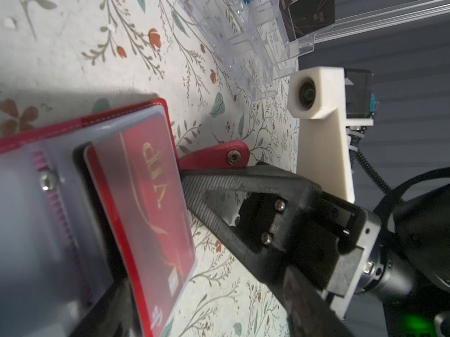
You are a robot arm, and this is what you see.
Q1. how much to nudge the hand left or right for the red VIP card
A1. 3.2 cm to the left.

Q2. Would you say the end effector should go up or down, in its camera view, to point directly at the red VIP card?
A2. Up.

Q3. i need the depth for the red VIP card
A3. 10.0 cm.

